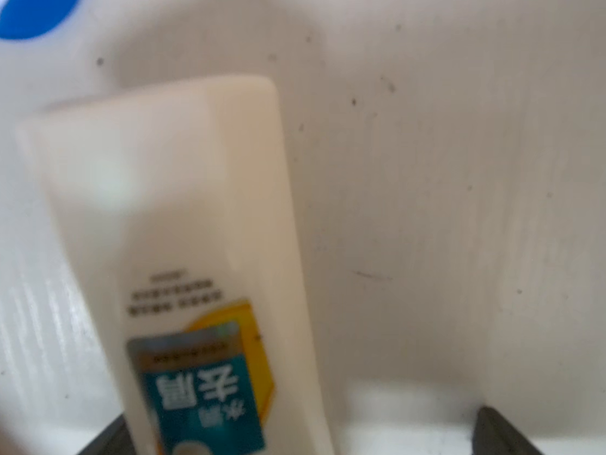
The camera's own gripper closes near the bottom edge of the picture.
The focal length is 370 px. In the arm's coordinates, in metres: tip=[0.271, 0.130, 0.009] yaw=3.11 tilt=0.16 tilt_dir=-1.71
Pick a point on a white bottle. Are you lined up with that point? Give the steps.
White bottle: at (212, 414)
Spot straight below the gripper: (304, 431)
Offset right in the picture ≈ -0.018 m
Offset up in the picture ≈ 0.026 m
Picture right, in the arm's axes = (cos(yaw), sin(yaw)) = (cos(3.11), sin(3.11)) = (-1.000, 0.032)
Picture up, in the arm's axes = (-sin(yaw), cos(yaw)) = (-0.032, -1.000)
Move = offset right × picture right + offset up × picture up = -0.018 × (-1.000, 0.032) + 0.026 × (-0.032, -1.000) = (0.017, -0.027) m
Goal = tip + move = (0.271, 0.130) + (0.017, -0.027) = (0.288, 0.103) m
Length of the move = √(0.017² + (-0.027)²) = 0.032 m
Lined up (within 0.02 m)? 0.032 ≥ 0.02, so no
